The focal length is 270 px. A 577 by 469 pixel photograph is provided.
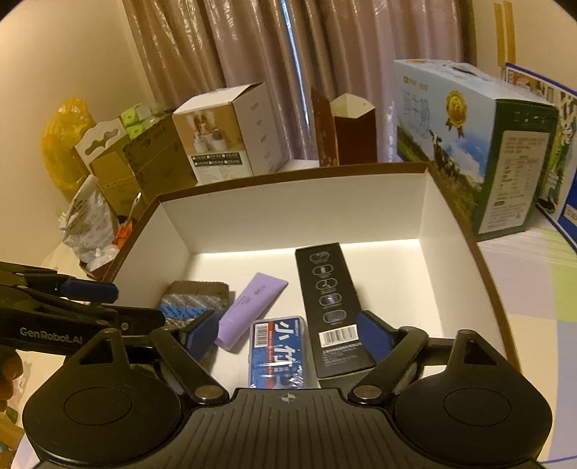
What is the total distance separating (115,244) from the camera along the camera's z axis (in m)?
0.905

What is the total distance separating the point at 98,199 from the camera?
88.6 centimetres

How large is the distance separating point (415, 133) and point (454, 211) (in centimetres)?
24.8

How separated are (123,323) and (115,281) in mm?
139

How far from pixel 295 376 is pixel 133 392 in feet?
0.626

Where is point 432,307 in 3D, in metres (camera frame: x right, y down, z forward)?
(0.161, 0.064, 0.267)

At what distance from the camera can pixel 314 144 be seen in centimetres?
135.5

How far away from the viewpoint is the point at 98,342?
0.230ft

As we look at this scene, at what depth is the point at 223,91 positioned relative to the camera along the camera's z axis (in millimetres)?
419

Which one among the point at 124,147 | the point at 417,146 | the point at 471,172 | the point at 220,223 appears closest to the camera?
the point at 471,172

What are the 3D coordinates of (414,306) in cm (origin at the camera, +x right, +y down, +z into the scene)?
(14.0, 6.4, 27.4)

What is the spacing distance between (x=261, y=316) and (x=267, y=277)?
2.14 inches

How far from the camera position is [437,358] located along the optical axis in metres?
0.078

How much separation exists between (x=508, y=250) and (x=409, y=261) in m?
0.160

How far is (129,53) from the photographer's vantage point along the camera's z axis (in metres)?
1.221

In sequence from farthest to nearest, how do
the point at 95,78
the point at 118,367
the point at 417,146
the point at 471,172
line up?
the point at 95,78, the point at 417,146, the point at 471,172, the point at 118,367

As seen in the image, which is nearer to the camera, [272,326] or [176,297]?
[272,326]

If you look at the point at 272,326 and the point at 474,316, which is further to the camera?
the point at 272,326

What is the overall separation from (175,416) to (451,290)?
254 millimetres

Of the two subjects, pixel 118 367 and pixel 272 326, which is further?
pixel 272 326

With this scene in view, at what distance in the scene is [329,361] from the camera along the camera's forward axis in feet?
0.577

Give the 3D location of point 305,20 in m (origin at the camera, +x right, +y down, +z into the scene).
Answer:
(0.078, -1.022, 0.877)

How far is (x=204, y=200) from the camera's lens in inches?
12.89
